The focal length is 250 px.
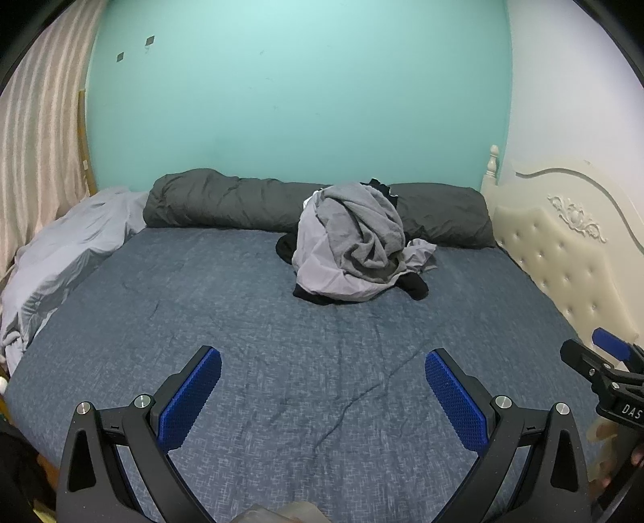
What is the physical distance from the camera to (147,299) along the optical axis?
64.7cm

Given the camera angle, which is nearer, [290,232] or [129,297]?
[129,297]

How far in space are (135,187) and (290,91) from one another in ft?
3.70

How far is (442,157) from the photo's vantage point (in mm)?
1161

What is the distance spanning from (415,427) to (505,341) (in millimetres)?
436

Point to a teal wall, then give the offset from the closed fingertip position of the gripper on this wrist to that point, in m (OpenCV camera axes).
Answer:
[302, 101], offset (-0.092, -0.917, 0.903)

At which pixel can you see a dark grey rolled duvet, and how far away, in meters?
(226,205), 1.019 meters

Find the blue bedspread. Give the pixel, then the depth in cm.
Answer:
[201,306], 66.7 cm

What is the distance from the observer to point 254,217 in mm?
1035

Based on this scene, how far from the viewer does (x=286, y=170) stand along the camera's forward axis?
48.67 inches

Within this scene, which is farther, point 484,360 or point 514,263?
point 514,263

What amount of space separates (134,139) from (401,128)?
62.36 inches

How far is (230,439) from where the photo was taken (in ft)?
1.23

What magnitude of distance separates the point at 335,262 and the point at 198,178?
0.82m

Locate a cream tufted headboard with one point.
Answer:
(564, 250)

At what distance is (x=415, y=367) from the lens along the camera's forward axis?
54.8 cm

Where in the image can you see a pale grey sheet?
(60, 258)

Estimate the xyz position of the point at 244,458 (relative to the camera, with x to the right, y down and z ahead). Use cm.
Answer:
(-13.7, 32.9, 34.3)

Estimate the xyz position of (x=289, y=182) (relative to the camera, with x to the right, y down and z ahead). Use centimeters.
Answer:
(-17.0, -50.4, 127.1)

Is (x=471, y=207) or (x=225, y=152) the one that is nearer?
(x=471, y=207)

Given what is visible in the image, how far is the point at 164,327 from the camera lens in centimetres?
57.4

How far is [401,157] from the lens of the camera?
1.19 metres
